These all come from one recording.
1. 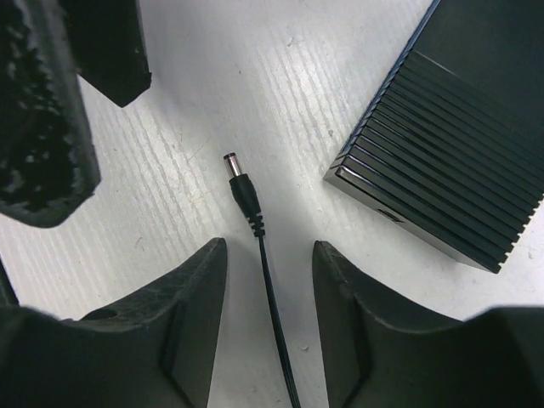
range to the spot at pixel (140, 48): 10.3 cm
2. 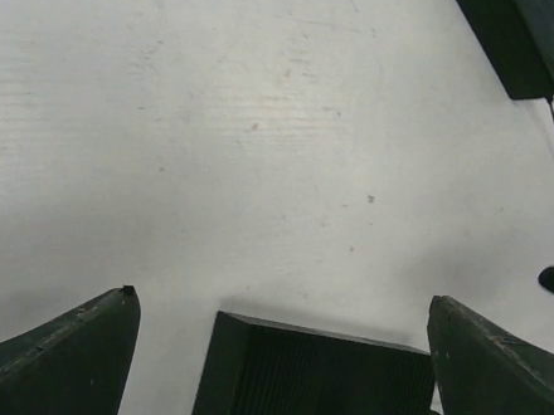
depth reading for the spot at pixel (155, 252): 23.9 cm
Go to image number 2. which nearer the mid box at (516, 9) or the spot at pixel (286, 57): the spot at pixel (286, 57)
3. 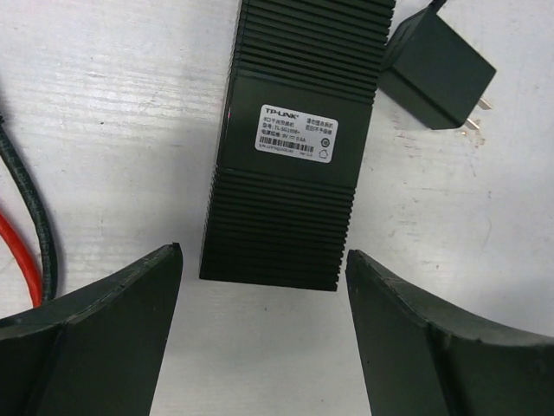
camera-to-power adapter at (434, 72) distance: 17.6 cm
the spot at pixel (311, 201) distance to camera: 17.3 cm
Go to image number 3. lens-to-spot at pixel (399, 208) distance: 21.2 cm
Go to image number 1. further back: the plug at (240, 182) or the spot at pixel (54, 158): the plug at (240, 182)
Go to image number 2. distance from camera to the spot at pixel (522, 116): 39.9 cm
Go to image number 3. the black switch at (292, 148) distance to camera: 16.7 cm
